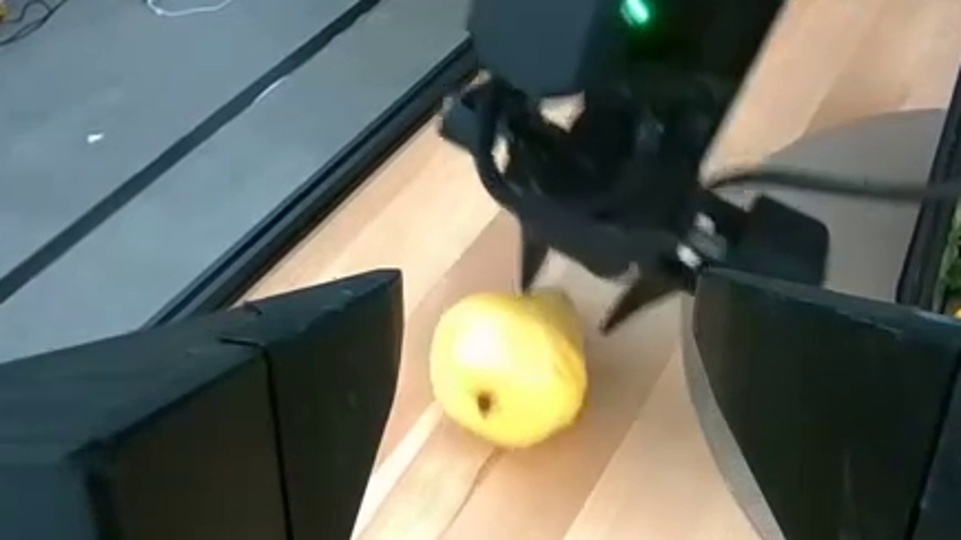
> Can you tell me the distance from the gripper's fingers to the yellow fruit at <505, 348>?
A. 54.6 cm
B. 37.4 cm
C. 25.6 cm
C
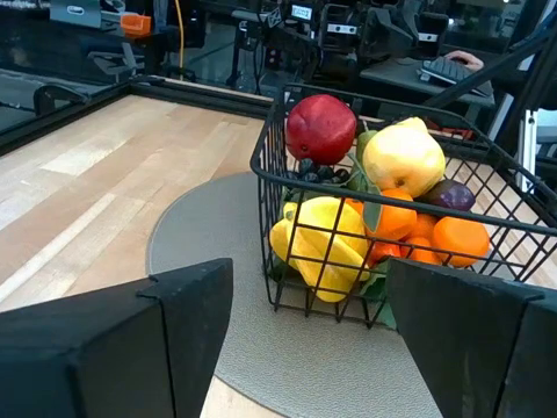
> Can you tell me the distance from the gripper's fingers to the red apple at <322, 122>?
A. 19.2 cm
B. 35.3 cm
B
